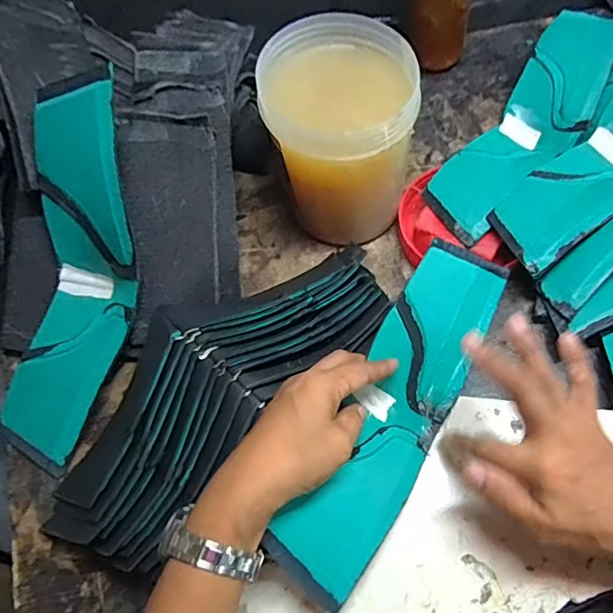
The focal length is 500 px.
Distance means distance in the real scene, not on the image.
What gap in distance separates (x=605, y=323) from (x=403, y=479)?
216 mm

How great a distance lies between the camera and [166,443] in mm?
350

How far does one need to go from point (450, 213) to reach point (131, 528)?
365mm

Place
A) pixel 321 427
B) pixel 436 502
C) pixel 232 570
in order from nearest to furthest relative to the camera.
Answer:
pixel 232 570
pixel 321 427
pixel 436 502

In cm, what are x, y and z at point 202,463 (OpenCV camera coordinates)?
(-7.1, 11.4, 34.8)

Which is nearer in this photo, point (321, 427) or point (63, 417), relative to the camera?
point (321, 427)

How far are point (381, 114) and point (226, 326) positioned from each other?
0.648ft

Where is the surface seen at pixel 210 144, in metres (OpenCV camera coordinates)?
(-0.071, -0.119, 0.454)

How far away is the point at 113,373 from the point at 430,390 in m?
0.263

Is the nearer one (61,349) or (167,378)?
(167,378)

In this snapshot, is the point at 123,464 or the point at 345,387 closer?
the point at 345,387

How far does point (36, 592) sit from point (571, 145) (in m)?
0.596

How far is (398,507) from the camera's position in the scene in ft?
1.053

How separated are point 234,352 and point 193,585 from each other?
0.541ft

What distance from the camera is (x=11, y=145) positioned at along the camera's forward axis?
0.461 meters

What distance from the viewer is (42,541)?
0.379 m

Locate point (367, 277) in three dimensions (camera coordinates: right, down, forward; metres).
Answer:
(0.052, -0.017, 0.409)

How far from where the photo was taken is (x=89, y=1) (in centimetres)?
58.3

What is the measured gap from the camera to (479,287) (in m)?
0.397

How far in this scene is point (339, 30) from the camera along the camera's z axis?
446mm

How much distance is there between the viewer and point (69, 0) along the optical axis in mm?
582

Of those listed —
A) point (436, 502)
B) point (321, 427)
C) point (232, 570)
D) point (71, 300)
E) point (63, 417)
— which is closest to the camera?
point (232, 570)

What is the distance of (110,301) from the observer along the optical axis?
18.02 inches
